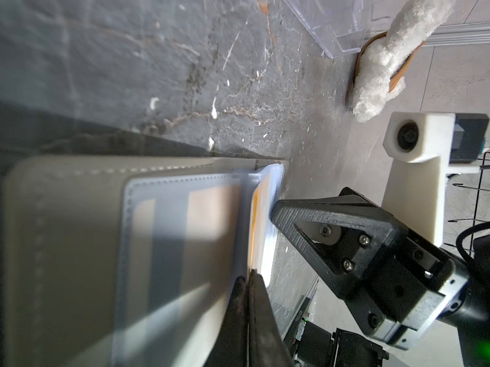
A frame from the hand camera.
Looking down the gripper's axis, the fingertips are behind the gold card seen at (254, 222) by 1.4 inches.
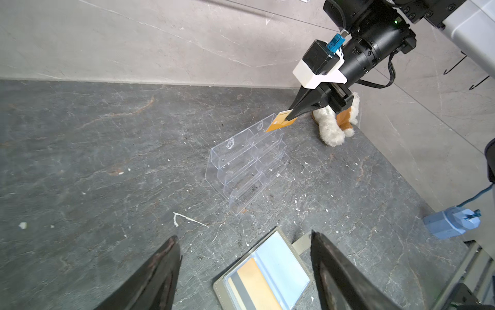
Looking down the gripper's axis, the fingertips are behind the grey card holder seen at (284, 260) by 5.4 inches.
